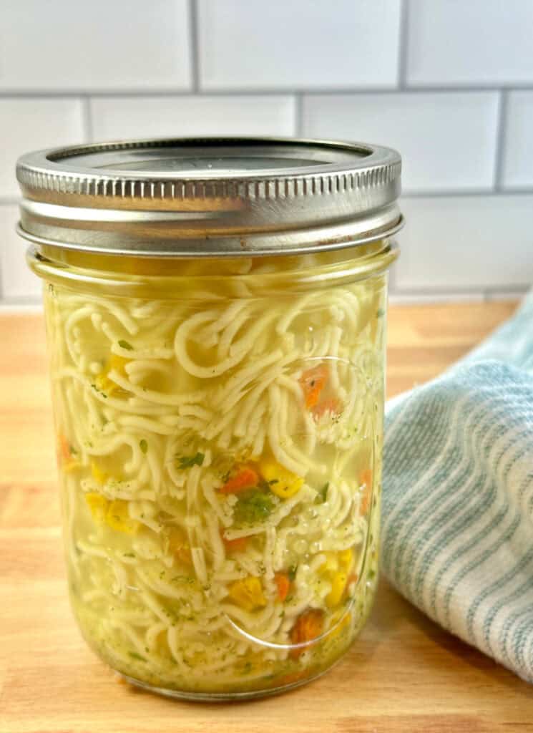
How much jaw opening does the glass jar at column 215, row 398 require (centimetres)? Approximately 7.7 centimetres.
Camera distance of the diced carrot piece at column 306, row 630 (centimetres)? The camera is 32.9 centimetres from the diced carrot piece at column 306, row 630.
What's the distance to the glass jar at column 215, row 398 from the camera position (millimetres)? Around 300 millimetres.
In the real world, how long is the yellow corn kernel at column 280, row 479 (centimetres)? Roughly 1.1 centimetres at its longest.
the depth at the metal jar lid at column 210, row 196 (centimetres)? The metal jar lid at column 210, row 196 sits about 28.1 centimetres away.
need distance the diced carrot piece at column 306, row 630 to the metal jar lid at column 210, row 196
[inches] About 4.5 inches apart.
